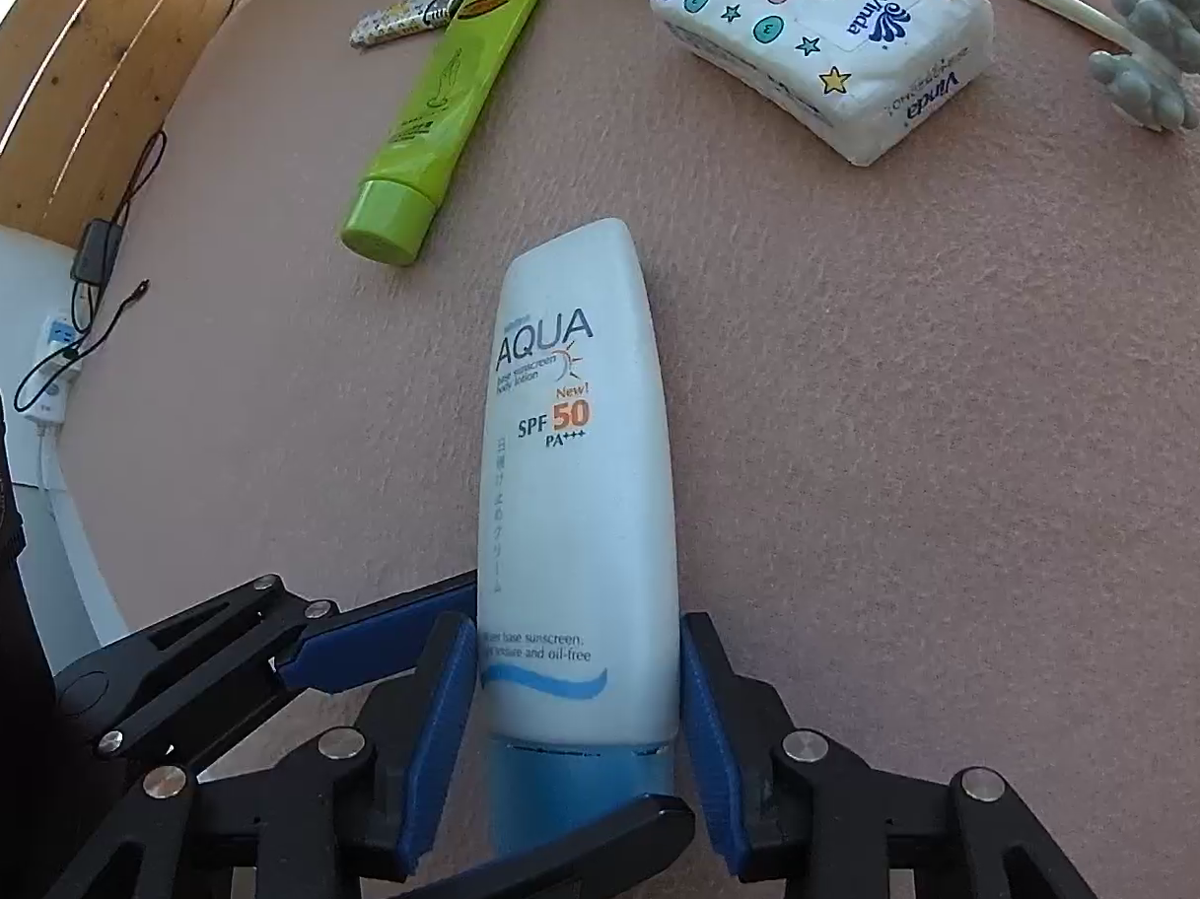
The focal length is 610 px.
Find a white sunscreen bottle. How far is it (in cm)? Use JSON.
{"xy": [576, 590], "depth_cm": 10.8}
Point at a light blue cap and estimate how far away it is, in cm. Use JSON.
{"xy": [548, 791], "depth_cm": 10.3}
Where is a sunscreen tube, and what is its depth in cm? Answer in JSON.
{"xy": [400, 195], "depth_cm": 17.3}
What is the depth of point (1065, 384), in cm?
9.1
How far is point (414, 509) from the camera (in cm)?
17.5
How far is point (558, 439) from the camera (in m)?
0.117
